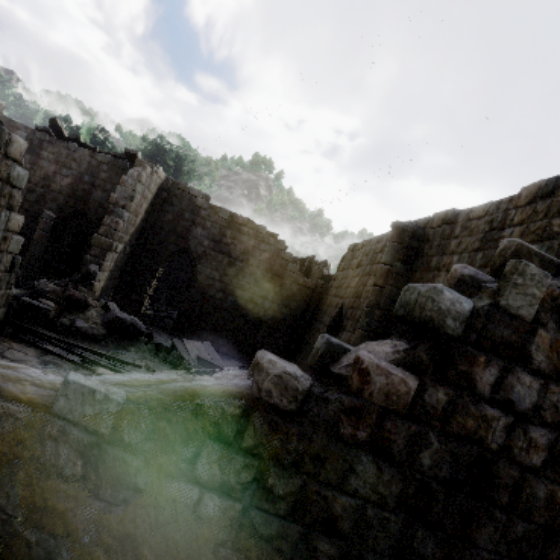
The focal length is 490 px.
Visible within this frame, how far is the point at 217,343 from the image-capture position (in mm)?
23572

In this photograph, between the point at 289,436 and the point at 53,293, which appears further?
the point at 53,293

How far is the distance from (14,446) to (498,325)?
4304mm

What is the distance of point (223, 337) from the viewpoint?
23.6 meters

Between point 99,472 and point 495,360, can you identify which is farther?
point 495,360

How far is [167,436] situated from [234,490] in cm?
76

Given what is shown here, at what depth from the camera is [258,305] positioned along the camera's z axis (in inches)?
939

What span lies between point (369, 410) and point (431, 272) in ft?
29.4

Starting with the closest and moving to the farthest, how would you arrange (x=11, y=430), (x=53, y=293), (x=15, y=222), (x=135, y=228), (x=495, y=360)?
(x=11, y=430), (x=495, y=360), (x=15, y=222), (x=53, y=293), (x=135, y=228)

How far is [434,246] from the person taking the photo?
43.0 ft

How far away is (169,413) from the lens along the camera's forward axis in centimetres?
402

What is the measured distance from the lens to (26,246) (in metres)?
22.3

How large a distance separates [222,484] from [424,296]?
2459mm

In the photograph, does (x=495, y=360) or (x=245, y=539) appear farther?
(x=495, y=360)

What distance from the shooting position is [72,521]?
384 cm

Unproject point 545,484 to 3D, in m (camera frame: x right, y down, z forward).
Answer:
(2.39, 1.87, 4.46)

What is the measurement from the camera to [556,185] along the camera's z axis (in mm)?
9113

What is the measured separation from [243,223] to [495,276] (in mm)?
19273

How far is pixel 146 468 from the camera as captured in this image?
3.98m

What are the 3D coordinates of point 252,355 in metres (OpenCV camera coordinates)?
(-1.43, 3.84, 23.80)

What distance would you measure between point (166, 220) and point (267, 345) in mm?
7800

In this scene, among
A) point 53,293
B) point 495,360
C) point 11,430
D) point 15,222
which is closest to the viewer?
point 11,430

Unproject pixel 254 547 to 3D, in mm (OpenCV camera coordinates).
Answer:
(-233, 2360, 4069)
